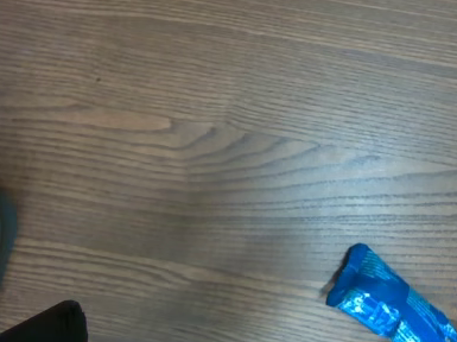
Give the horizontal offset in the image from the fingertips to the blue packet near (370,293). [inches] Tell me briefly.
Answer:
2.8 inches to the right or so.
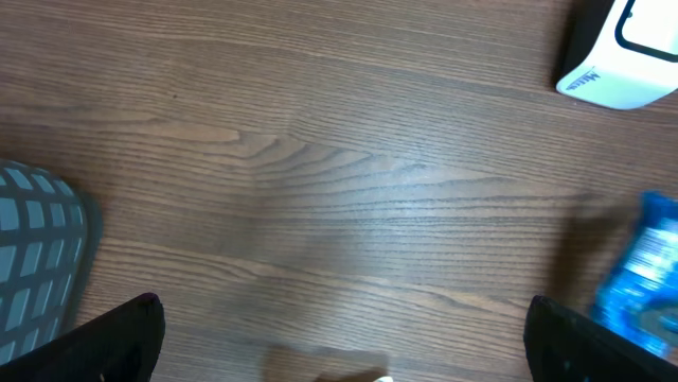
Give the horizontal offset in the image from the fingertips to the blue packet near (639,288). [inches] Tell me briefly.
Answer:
9.5 inches to the right or so.
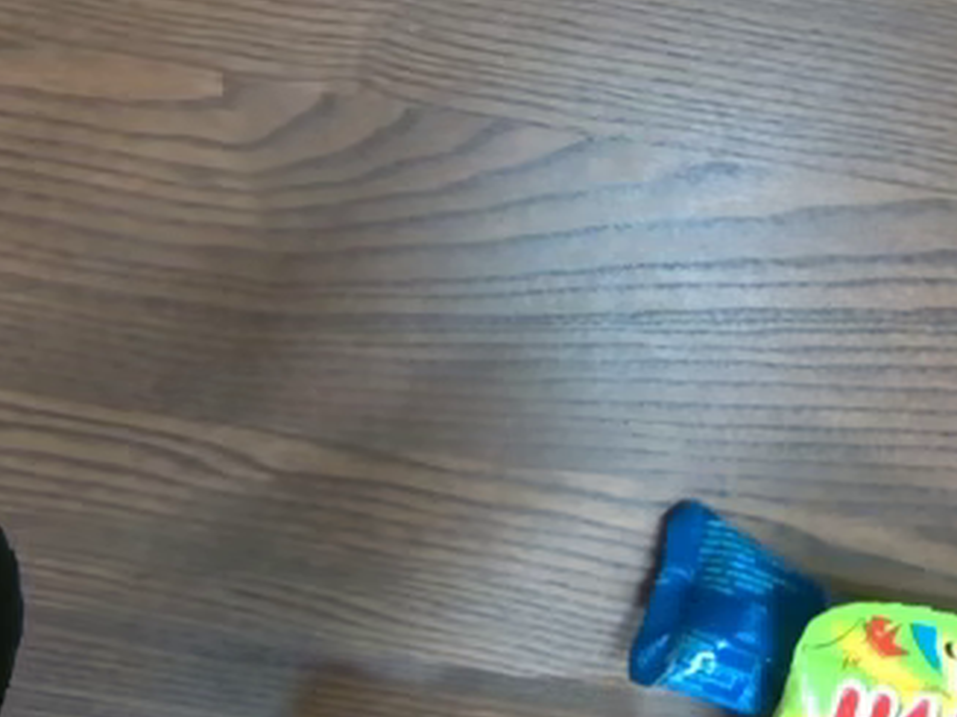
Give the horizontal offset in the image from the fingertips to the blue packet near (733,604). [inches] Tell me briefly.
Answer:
3.0 inches to the right or so.
